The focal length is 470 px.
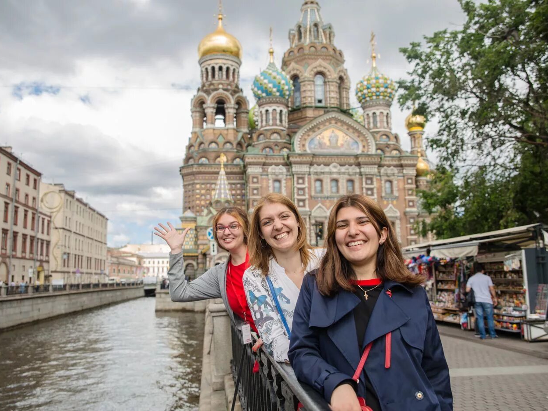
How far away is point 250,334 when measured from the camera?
3.28 meters

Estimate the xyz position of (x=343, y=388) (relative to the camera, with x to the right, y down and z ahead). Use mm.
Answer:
(284, 747, 1912)

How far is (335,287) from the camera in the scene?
7.31ft

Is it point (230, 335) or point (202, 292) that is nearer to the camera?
point (202, 292)

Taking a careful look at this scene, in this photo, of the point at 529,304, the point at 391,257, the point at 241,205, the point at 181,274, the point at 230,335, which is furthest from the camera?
the point at 241,205

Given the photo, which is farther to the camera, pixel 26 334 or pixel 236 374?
pixel 26 334

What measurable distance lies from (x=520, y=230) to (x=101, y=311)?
2741cm

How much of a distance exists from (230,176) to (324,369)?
40955mm

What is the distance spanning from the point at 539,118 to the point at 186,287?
40.0 feet

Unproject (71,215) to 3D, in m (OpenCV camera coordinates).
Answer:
(-19.52, 0.95, 45.24)

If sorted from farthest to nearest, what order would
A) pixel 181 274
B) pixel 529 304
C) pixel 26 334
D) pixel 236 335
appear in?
1. pixel 26 334
2. pixel 529 304
3. pixel 236 335
4. pixel 181 274

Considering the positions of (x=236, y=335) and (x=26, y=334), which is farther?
(x=26, y=334)

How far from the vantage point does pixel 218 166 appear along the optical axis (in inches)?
1695

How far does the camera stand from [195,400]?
8.89m

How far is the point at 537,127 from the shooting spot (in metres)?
13.3

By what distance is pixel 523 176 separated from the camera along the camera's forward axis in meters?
15.0

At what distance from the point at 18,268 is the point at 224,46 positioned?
2796cm

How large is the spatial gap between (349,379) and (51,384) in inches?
394

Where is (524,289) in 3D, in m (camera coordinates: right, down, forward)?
(5.46, 1.83, 10.23)

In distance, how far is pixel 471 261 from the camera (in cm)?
1220

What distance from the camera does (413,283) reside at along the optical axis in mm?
2231

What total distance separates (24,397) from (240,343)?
7.02 m

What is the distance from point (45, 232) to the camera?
125 feet
